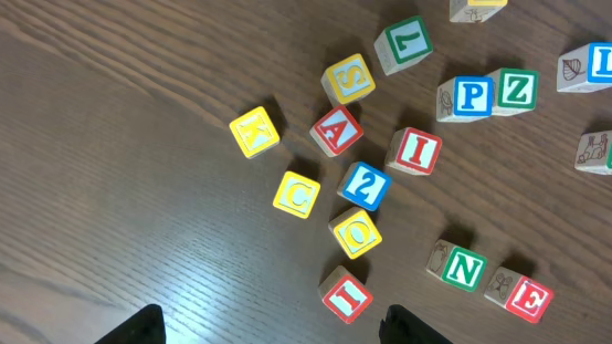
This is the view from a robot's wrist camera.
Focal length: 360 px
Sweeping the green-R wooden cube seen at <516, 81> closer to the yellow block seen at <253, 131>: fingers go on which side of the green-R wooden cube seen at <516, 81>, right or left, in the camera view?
right
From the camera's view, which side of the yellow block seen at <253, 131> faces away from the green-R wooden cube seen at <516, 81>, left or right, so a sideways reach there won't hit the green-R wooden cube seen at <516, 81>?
left
